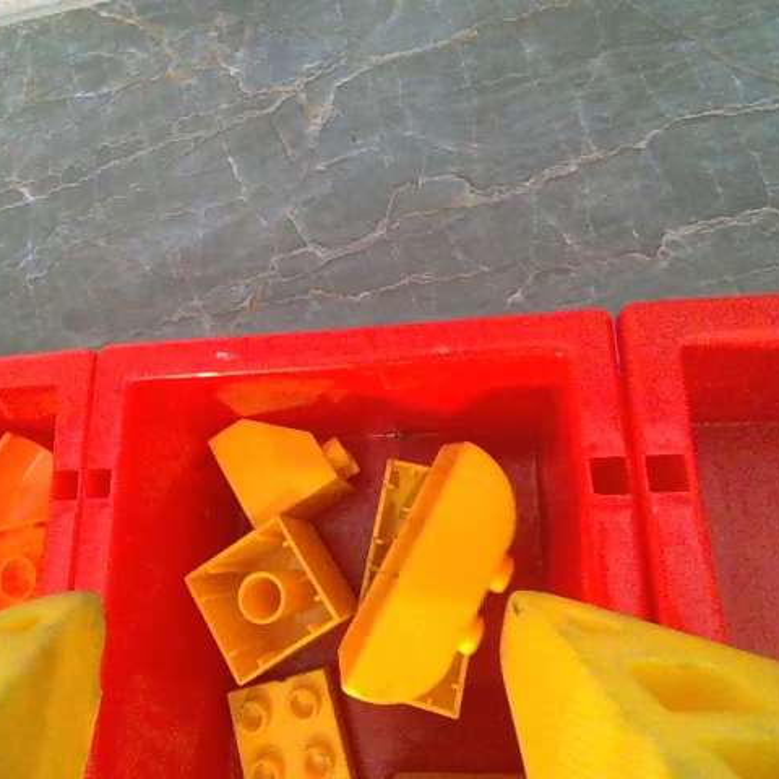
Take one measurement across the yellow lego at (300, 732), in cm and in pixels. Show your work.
Real size ≈ 3.2 cm
Endpoints: (238, 748), (337, 723)
Apparent size = sqrt((337 - 238)^2 + (748 - 723)^2) = 102 px
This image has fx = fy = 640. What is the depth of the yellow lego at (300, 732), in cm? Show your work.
Depth = focal length * real size / apparent size = 640 * 3.2 / 102 = 20.1 cm
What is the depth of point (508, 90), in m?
0.236
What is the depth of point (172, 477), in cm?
17.4
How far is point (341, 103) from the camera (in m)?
0.254
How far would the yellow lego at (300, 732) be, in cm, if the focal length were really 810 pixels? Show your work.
Depth = focal length * real size / apparent size = 810 * 3.2 / 102 = 25.4 cm
